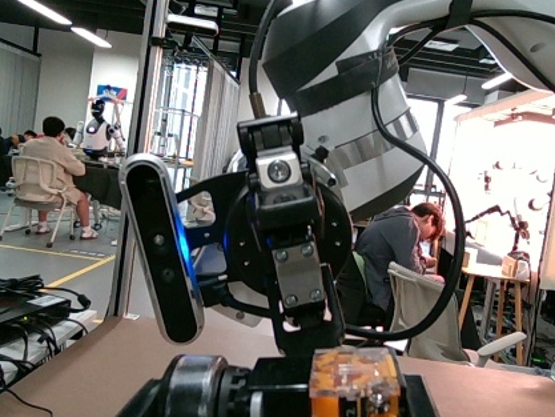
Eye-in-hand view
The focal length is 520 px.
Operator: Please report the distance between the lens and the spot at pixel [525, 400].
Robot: 1.146 m
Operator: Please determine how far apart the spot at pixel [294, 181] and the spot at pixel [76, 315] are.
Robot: 1.216 m
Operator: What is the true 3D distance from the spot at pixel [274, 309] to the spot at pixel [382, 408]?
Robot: 0.181 m
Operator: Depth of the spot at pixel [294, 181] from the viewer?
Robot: 0.285 m
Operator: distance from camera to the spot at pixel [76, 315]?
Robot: 1.349 m
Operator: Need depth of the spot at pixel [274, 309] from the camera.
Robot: 0.307 m
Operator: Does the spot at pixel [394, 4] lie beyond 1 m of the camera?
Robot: no
